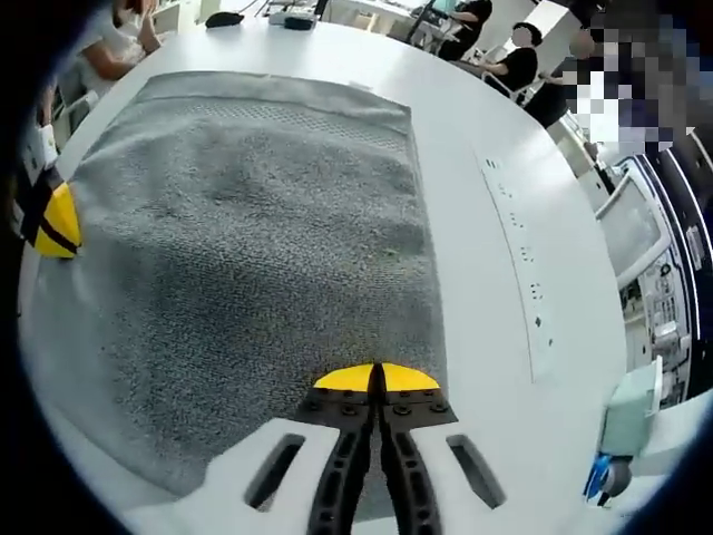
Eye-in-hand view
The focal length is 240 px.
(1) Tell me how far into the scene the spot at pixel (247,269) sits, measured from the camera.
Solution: Approximately 112mm
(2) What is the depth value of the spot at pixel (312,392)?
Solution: Approximately 79mm
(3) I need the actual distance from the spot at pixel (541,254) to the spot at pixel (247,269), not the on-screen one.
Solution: Approximately 292mm
